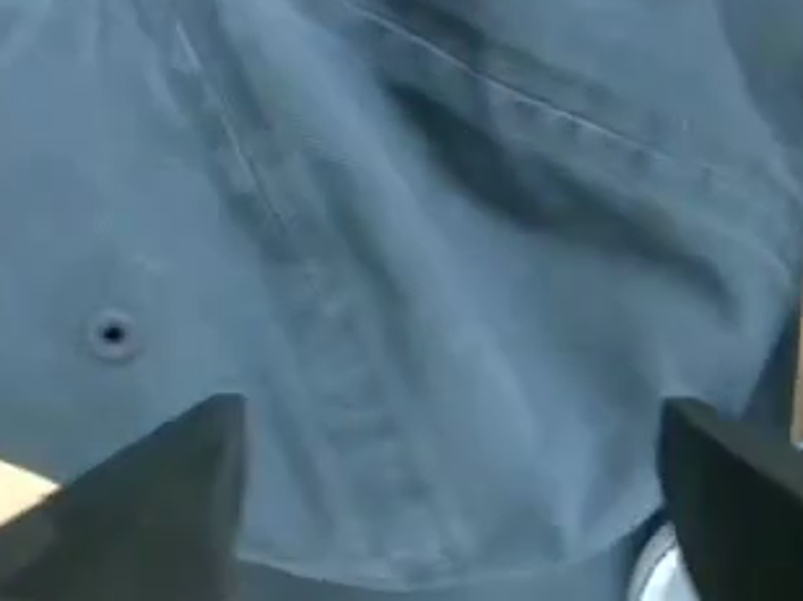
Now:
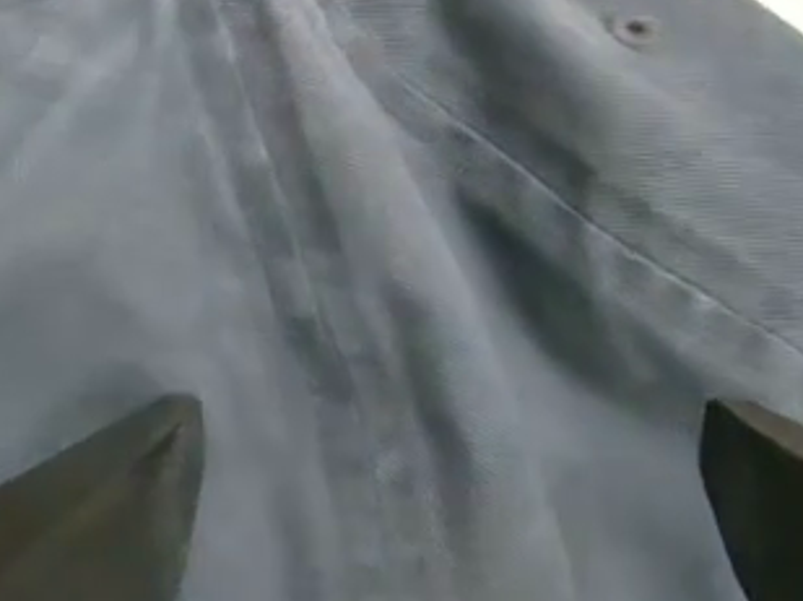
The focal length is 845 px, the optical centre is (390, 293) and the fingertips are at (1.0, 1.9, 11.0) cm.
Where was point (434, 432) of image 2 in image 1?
[370, 267]
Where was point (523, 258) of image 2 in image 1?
[437, 117]
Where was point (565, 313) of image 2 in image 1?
[477, 157]
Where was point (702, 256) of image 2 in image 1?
[585, 91]
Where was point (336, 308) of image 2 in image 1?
[271, 180]
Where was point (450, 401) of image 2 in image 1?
[381, 240]
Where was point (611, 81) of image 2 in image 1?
out of view
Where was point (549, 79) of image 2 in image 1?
out of view
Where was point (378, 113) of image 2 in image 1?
[294, 13]
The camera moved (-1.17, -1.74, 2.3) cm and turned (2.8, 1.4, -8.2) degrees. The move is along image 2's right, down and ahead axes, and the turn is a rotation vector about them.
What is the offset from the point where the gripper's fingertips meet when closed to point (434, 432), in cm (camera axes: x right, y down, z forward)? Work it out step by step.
Same point in image 1: (370, 267)
Lens distortion: small
Corrected for the turn = (370, 267) rotated by (-2.8, -1.4, 8.2) degrees = (350, 304)
Shift in y = 304 − 432 = -128 px
Pixels from centre = 304 − 293 = 11 px
Depth = (focal length × move down − pixels from centre × move ahead) / shift = (845 × (-1.74) − 11 × 2.3) / (-128) = (-1470.3 − 25.3) / (-128) = -1495.6 / (-128) = 11.7 cm
Right of the camera = (x − centre x) × depth / focal length = (434 − 390) × 11.7 / 845 = 0.6 cm
Down from the camera = (y − centre y) × depth / focal length = (432 − 293) × 11.7 / 845 = 1.9 cm
From the fingertips = (right, down, depth) − fingertips = (0.6, 1.9, 11.7) − (1.0, 1.9, 11.0) = (-0.4, 0.0, 0.7) cm
Between the fingers? maybe
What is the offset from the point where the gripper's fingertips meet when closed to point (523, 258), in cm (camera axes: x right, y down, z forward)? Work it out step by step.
Same point in image 1: (437, 117)
Lens distortion: small
Corrected for the turn = (437, 117) rotated by (-2.8, -1.4, 8.2) degrees = (437, 167)
Shift in y = 167 − 258 = -91 px
Pixels from centre = 167 − 293 = -126 px
Depth = (focal length × move down − pixels from centre × move ahead) / shift = (845 × (-1.74) − (-126) × 2.3) / (-91) = (-1470.3 − (-289.8)) / (-91) = -1180.5 / (-91) = 13.0 cm
Right of the camera = (x − centre x) × depth / focal length = (523 − 390) × 13.0 / 845 = 2.0 cm
Down from the camera = (y − centre y) × depth / focal length = (258 − 293) × 13.0 / 845 = -0.5 cm
From the fingertips = (right, down, depth) − fingertips = (2.0, -0.5, 13.0) − (1.0, 1.9, 11.0) = (1.0, -2.4, 2.0) cm
Between the fingers? no
